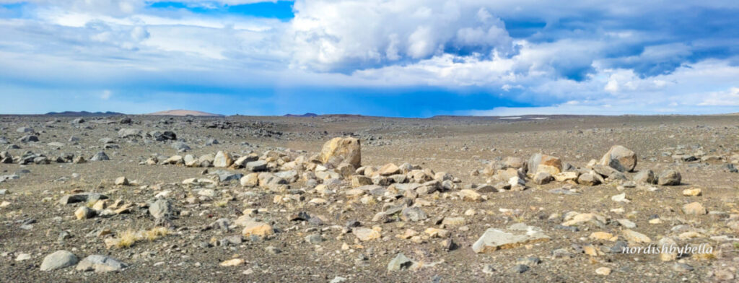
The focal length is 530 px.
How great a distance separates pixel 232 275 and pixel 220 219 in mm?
2378

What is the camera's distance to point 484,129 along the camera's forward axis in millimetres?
41781

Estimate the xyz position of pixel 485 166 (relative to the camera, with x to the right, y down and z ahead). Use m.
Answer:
(3.05, 0.66, 13.93)

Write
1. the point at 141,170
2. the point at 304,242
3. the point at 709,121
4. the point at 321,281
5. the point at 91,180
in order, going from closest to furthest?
1. the point at 321,281
2. the point at 304,242
3. the point at 91,180
4. the point at 141,170
5. the point at 709,121

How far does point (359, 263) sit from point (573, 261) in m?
2.17

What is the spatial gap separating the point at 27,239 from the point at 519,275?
19.4 feet

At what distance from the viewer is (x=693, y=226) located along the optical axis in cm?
643

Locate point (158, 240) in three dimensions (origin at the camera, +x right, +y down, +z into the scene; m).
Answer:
(-2.62, 1.23, 6.57)

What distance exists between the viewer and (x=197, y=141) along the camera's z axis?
23.7 metres

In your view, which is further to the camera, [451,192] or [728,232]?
[451,192]

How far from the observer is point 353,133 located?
126 feet

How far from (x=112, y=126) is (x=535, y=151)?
2235 centimetres

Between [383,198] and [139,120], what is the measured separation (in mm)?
31558

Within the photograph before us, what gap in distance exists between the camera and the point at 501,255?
5625 mm

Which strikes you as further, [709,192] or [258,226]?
[709,192]

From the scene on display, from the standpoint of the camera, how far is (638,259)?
17.1 feet

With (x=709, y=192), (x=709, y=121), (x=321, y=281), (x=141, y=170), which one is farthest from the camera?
(x=709, y=121)

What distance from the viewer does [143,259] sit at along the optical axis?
589cm

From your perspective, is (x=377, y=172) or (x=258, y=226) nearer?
(x=258, y=226)

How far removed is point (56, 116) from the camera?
62.3 m

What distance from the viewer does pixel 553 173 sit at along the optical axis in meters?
10.9

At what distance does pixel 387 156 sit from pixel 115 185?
11.4m

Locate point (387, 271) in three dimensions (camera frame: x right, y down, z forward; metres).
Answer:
(0.18, 1.32, 5.39)
